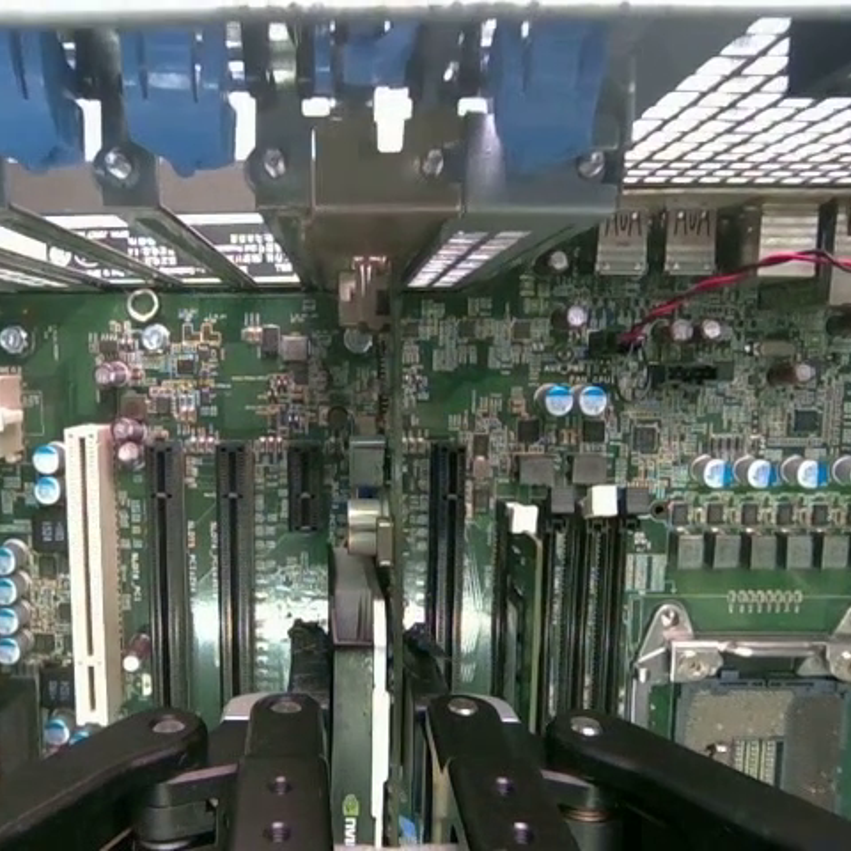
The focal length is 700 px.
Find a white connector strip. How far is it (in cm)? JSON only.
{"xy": [91, 497], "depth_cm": 19.5}
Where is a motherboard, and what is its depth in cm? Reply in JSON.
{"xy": [639, 530], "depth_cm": 19.6}
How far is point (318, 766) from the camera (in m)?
0.09
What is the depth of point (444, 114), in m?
0.09
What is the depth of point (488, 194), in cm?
9.1
